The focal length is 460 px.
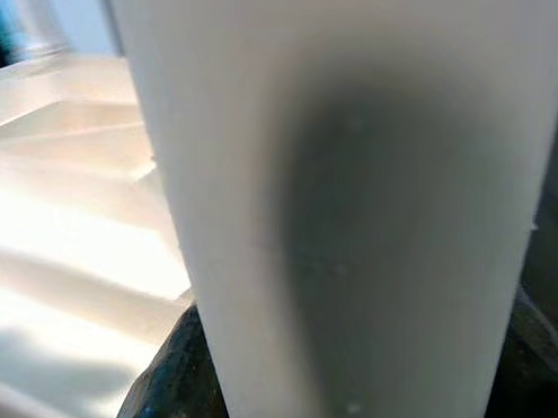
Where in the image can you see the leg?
(354,216)

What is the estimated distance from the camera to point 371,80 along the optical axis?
0.151ft

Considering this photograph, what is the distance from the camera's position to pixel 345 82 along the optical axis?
0.151ft

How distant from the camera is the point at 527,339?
0.059 meters

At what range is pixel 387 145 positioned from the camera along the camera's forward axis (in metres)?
0.048

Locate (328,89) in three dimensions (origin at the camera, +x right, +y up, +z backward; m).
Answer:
(0.005, 0.012, -0.046)

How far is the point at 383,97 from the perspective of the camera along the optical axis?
0.152ft

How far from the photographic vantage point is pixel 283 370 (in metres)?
0.053

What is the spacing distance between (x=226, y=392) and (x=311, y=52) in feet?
0.148

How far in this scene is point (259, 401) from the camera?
57mm

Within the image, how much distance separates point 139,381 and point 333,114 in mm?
45

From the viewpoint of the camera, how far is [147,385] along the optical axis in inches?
2.40

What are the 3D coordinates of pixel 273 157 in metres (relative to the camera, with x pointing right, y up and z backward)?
(-0.001, 0.006, -0.050)

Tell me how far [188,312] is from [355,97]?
1.69 inches
